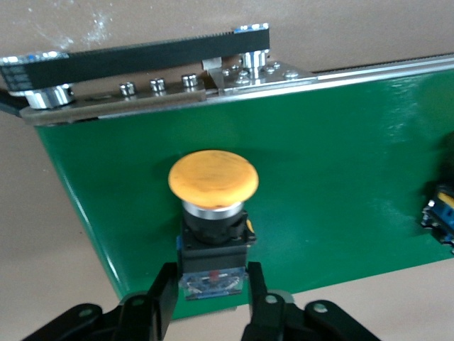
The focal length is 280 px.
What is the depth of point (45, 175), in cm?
19.8
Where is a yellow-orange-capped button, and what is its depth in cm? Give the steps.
Location: (210, 179)
Endpoints: (168, 179), (257, 179)
Apparent size = 257 - 168 = 89 px
Physical size ≈ 3.9 cm
Distance from the camera = focal length × physical size / apparent size = 280 × 3.9 / 89 = 12.3 cm
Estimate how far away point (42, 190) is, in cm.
20.4
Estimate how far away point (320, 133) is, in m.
0.142
